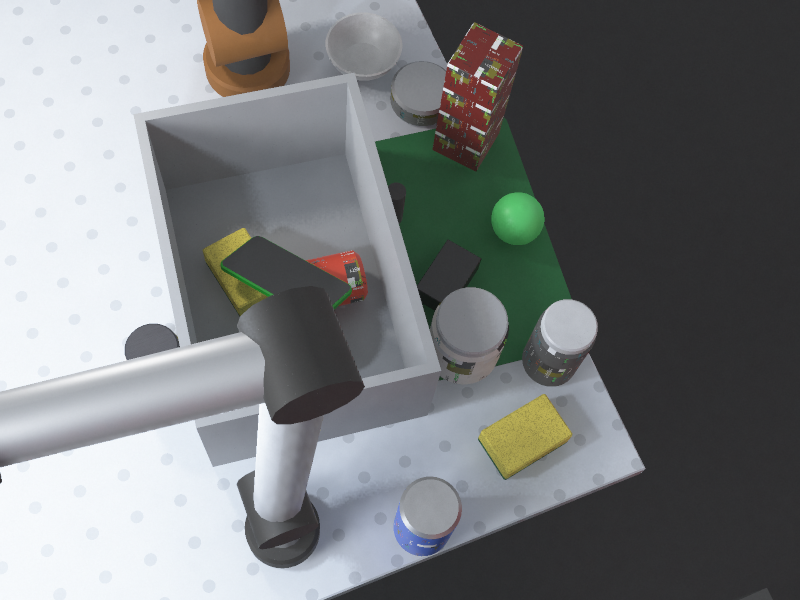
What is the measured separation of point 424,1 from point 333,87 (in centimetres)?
129.8

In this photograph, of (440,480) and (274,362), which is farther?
(440,480)

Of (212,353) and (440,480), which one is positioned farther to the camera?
(440,480)

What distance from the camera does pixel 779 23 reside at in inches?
99.03

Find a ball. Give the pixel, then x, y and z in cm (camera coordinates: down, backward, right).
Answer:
(517, 218), at (-10.0, -132.5, 14.5)

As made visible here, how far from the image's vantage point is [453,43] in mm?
2438

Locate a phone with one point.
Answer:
[280,271]

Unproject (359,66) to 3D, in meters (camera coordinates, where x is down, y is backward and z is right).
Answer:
(-0.318, -1.466, -0.055)

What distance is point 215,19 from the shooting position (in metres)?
1.319

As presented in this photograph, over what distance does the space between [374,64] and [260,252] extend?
0.348m

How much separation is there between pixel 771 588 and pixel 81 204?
4.730 ft

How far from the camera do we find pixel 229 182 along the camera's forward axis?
1.388 metres

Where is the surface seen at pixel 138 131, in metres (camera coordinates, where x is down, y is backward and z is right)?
(-0.191, -1.219, -0.296)

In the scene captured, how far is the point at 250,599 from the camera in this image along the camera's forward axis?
1197 millimetres

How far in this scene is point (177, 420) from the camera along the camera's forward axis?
27.36 inches

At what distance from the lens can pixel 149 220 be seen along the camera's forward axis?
1364 mm

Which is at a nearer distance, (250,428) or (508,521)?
(250,428)

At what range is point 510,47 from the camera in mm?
1257

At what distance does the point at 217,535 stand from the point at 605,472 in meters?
0.459
